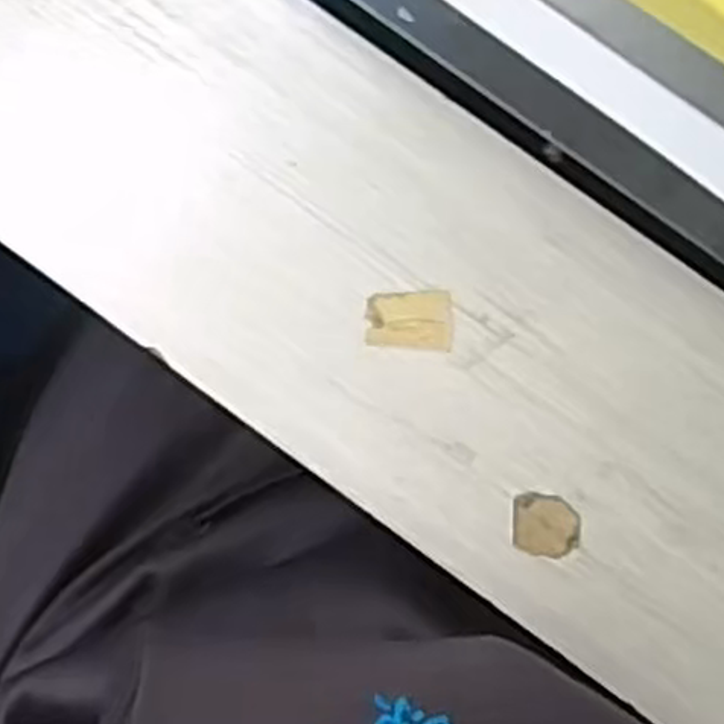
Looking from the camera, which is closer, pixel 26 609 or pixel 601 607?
pixel 601 607

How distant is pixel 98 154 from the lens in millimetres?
317

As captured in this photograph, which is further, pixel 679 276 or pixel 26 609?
pixel 26 609

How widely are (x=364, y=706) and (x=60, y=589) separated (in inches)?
8.31

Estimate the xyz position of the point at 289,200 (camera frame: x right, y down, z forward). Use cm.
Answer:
(-2.1, -4.8, 31.8)

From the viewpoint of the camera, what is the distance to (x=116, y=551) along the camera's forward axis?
418 millimetres

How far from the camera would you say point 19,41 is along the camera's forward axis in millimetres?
317

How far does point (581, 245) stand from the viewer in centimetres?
31.6

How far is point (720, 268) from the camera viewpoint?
0.991ft

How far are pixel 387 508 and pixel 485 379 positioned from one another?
47 mm

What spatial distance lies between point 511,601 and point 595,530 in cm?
3.1

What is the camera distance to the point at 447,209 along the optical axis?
316 mm

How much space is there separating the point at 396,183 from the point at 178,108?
0.225 ft

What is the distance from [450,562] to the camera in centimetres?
31.7

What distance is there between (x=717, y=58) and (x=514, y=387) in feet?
0.36

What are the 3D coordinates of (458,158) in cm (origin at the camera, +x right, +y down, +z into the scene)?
(2.9, -6.1, 31.5)

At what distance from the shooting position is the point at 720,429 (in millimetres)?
318

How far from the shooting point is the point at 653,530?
0.32 metres

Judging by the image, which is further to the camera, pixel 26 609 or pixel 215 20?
pixel 26 609

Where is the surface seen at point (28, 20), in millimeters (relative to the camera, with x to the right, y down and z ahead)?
(-101, -103, 318)
